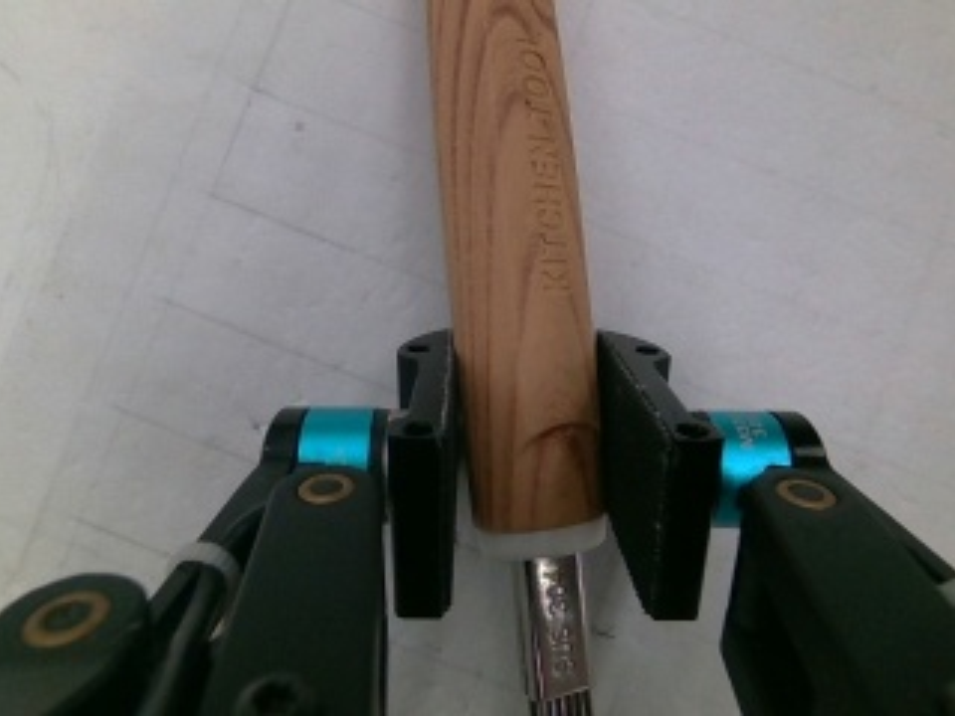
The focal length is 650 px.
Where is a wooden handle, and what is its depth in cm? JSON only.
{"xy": [502, 126], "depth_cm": 8.0}
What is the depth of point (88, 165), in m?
0.11
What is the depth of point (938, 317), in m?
0.11
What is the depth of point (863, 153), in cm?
11.2
